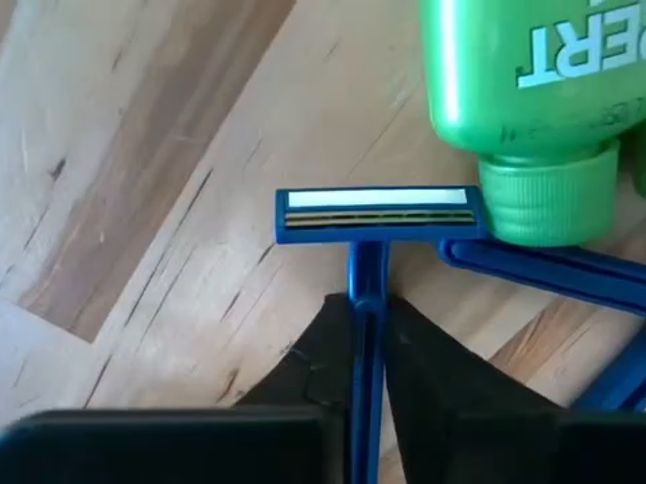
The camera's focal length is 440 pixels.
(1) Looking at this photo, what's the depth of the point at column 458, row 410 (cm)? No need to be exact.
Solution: Around 6 centimeters.
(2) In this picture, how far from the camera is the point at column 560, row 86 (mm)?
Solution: Around 65 millimeters.
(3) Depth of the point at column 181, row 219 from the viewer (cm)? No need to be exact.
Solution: Around 8 centimeters.
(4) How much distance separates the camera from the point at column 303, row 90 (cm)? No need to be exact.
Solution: Around 7 centimeters.
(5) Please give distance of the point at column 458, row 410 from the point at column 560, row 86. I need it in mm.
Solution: Around 49 millimeters.
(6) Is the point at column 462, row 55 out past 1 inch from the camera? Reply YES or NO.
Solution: YES.
